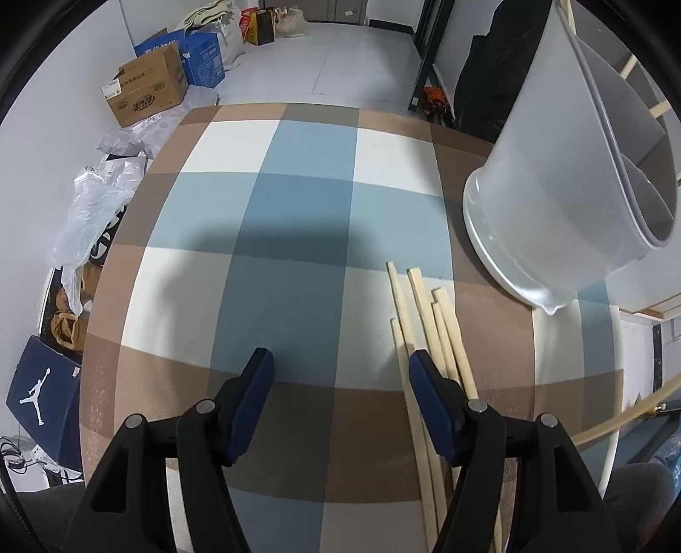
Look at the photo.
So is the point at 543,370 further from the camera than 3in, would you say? yes
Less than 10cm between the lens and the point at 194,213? no
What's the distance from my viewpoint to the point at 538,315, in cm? 14.3cm
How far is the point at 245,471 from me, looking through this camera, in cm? 10.2cm
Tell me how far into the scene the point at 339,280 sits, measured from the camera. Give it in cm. 13.9cm
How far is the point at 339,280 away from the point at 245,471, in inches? 4.4in
